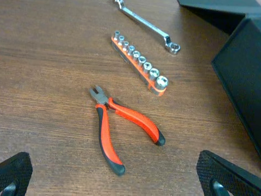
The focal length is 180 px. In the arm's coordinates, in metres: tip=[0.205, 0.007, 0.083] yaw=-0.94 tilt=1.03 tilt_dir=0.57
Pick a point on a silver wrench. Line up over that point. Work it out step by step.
Silver wrench: pixel (148, 25)
Going straight down, the gripper lands at: (104, 183)
Gap right in the picture: about 0.064 m
Gap up in the picture: about 0.247 m
Picture right, in the arm's axes = (cos(yaw), sin(yaw)) = (cos(-0.94), sin(-0.94)) = (0.590, -0.808)
Picture up, in the arm's axes = (-sin(yaw), cos(yaw)) = (0.808, 0.590)
Move = gap right * picture right + gap up * picture up = 0.064 * (0.590, -0.808) + 0.247 * (0.808, 0.590) = (0.237, 0.094) m
New position = tip + move = (0.205, 0.007) + (0.237, 0.094) = (0.442, 0.101) m
Length of the move = sqrt(0.237^2 + 0.094^2) = 0.255 m
Lined up before the move (within 0.02 m)? 0.255 >= 0.02, so no
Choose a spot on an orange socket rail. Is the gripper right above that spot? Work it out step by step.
Orange socket rail: pixel (139, 62)
Going straight down, the gripper lands at: (104, 183)
Gap right in the picture: about 0.041 m
Gap up in the picture: about 0.152 m
Picture right, in the arm's axes = (cos(yaw), sin(yaw)) = (cos(-0.94), sin(-0.94)) = (0.590, -0.808)
Picture up, in the arm's axes = (-sin(yaw), cos(yaw)) = (0.808, 0.590)
Move = gap right * picture right + gap up * picture up = 0.041 * (0.590, -0.808) + 0.152 * (0.808, 0.590) = (0.147, 0.057) m
New position = tip + move = (0.205, 0.007) + (0.147, 0.057) = (0.352, 0.064) m
Length of the move = sqrt(0.147^2 + 0.057^2) = 0.158 m
Lined up (within 0.02 m)? 0.158 >= 0.02, so no
